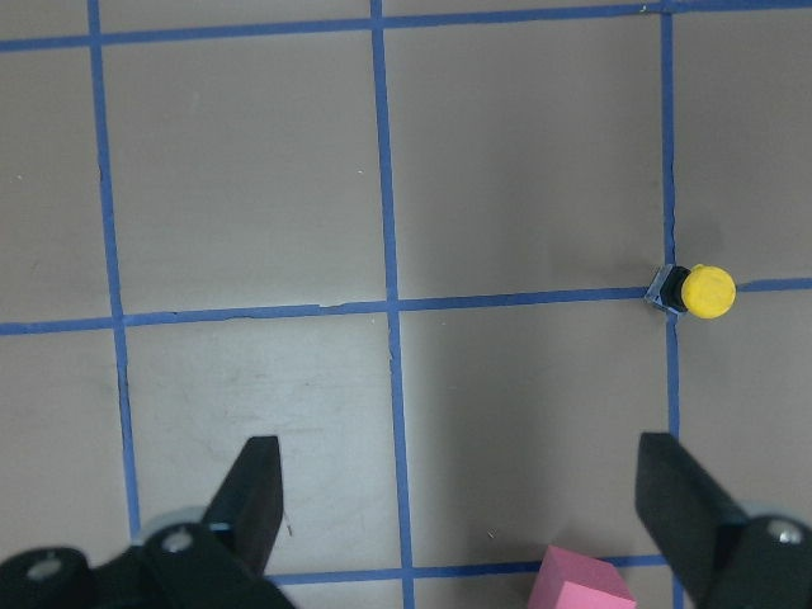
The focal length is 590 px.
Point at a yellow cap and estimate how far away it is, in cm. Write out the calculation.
Position in the image: (708, 288)
Edges: (708, 267), (708, 317)
Apparent size = 317 - 267 = 50 px
True size ~ 3.6 cm
Depth = focal length * true size / apparent size = 590 * 3.6 / 50 = 42.5 cm
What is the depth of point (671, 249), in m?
0.507
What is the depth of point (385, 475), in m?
0.509
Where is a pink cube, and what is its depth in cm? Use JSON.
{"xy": [574, 580], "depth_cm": 45.9}
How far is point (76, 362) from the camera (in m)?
0.509
